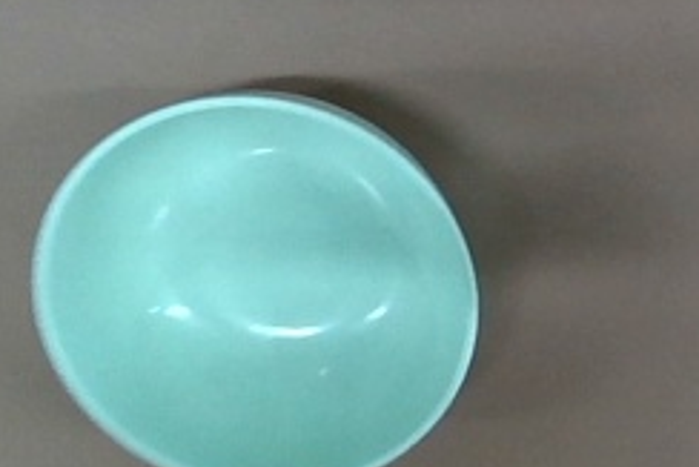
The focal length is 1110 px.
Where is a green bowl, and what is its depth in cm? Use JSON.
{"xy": [259, 285], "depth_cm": 38.6}
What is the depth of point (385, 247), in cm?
37.9
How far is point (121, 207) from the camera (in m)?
0.354
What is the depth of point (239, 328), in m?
0.389
